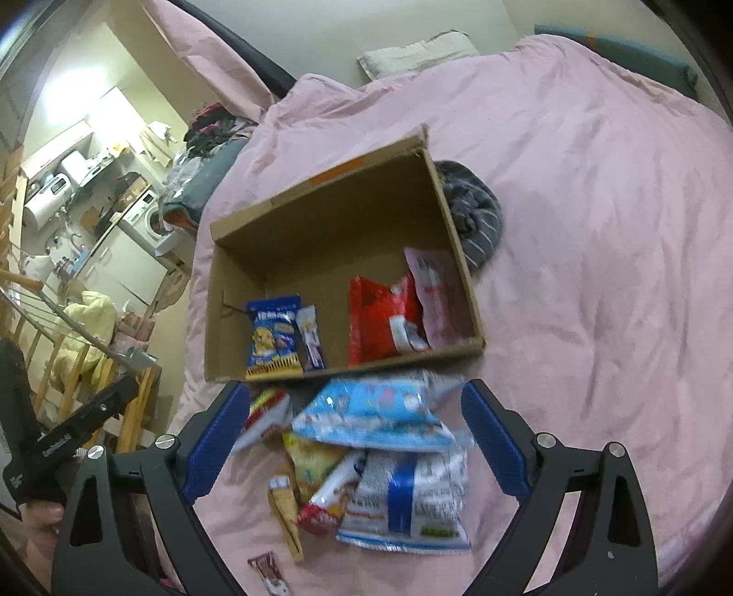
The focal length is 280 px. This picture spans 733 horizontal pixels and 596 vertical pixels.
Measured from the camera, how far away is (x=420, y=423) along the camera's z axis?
17.3 centimetres

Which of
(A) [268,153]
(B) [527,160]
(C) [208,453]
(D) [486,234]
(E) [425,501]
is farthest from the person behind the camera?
(A) [268,153]

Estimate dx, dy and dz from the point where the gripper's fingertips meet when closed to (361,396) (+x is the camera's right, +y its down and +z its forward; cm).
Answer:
(0.4, 2.8, 6.4)

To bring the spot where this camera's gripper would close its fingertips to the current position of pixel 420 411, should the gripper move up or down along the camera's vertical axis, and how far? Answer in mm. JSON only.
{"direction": "down", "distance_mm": 33}

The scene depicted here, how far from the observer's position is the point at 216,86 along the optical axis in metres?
0.737

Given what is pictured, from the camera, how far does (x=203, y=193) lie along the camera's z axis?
56.8cm

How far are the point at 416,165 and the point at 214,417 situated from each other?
10.26 inches

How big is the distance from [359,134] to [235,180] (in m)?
0.388

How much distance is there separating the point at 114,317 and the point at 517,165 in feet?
8.163

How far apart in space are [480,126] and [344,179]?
406 millimetres

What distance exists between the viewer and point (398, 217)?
325 millimetres

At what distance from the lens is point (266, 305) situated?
0.350m

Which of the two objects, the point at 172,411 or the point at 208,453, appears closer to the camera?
the point at 208,453

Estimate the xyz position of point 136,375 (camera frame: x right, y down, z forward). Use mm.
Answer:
(-1250, 400, 1223)

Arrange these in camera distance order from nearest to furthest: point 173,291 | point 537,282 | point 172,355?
point 537,282, point 172,355, point 173,291

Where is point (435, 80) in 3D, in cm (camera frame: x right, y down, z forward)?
(26.5, -74.0, 68.2)

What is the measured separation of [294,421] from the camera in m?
0.201

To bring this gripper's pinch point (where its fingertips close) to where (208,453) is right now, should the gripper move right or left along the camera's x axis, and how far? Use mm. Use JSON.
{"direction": "left", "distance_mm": 47}

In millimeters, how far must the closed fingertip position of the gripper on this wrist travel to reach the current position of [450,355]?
104

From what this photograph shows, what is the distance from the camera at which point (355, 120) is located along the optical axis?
2.589 ft

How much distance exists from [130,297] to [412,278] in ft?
8.663

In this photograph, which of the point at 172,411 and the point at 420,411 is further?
the point at 172,411

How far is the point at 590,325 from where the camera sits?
19.8 centimetres

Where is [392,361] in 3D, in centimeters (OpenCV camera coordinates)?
(2.6, 3.9, 19.4)

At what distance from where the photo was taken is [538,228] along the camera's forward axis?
27.7cm

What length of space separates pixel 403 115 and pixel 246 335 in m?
0.733

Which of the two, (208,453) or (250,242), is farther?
(250,242)
